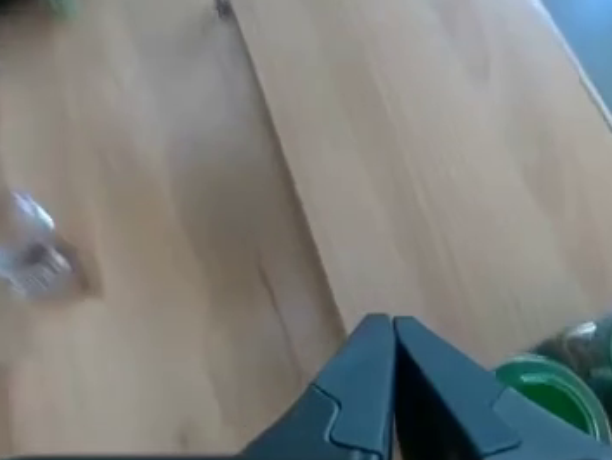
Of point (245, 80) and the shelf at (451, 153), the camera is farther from point (245, 80).
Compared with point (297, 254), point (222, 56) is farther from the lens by 0.059 metres.
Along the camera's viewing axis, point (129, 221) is 0.342 metres out.
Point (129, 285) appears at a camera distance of 0.325 metres.
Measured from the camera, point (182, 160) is 0.361 metres away.
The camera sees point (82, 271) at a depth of 0.328 metres.
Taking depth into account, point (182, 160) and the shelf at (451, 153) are 0.167 metres apart.
